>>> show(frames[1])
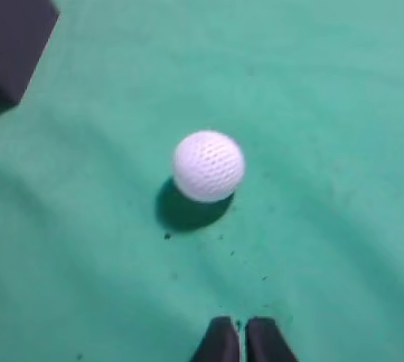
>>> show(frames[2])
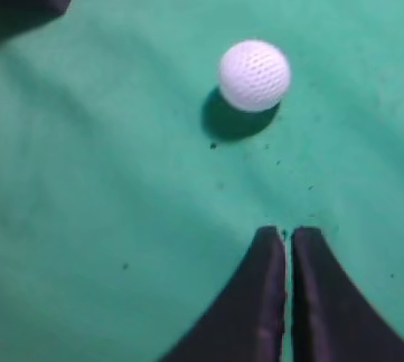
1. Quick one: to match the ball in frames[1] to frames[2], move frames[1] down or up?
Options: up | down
up
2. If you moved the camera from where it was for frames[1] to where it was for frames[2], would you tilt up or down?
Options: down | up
down
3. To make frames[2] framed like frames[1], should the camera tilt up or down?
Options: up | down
up
